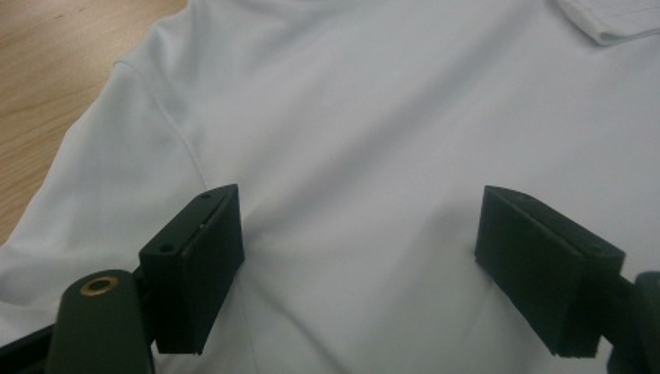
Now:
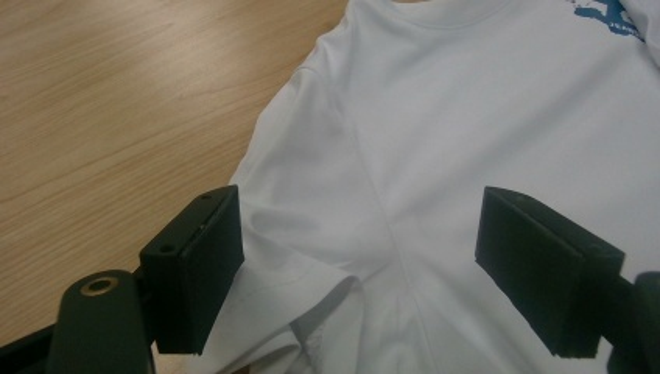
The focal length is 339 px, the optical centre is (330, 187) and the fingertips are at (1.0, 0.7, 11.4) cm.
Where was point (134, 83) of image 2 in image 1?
out of view
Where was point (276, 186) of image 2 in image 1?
[75, 221]
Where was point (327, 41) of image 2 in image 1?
[162, 26]
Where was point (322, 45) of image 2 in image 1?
[154, 32]
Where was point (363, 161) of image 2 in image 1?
[203, 172]
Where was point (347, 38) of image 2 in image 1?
[187, 20]
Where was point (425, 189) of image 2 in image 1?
[288, 196]
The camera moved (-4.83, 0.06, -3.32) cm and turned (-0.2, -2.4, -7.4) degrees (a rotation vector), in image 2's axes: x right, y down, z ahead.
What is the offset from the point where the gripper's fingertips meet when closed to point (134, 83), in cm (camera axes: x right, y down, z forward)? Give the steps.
Match in image 1: out of view, so can't triangulate
Estimated depth ≈ 17.5 cm
Right of the camera = (x − centre x) × depth / focal length = (134 − 330) × 17.5 / 339 = -10.1 cm
Down from the camera = (y − centre y) × depth / focal length = (83 − 187) × 17.5 / 339 = -5.4 cm
Offset = (right, down, depth) − fingertips = (-10.1, -5.4, 17.5) − (1.0, 0.7, 11.4) = (-11.1, -6.1, 6.1) cm
Is that point where the fingertips would close? no
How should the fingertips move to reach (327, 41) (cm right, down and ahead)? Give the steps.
Match in image 1: (162, 26)
Lens distortion: small
With the camera's turn undone = (162, 26) rotated by (0.2, 2.4, 7.4) degrees = (201, 8)
Shift in x = 201 − 327 = -126 px
Pixels from centre = 201 − 330 = -129 px
Depth = (focal length × move right − pixels from centre × move ahead) / shift = (339 × (-4.83) − (-129) × (-3.32)) / (-126) = (-1637.37 − 428.28) / (-126) = -2065.65 / (-126) = 16.4 cm
Right of the camera = (x − centre x) × depth / focal length = (327 − 330) × 16.4 / 339 = -0.1 cm
Down from the camera = (y − centre y) × depth / focal length = (41 − 187) × 16.4 / 339 = -7.1 cm
Offset = (right, down, depth) − fingertips = (-0.1, -7.1, 16.4) − (1.0, 0.7, 11.4) = (-1.1, -7.8, 5.0) cm
Is that point where the fingertips would close? no
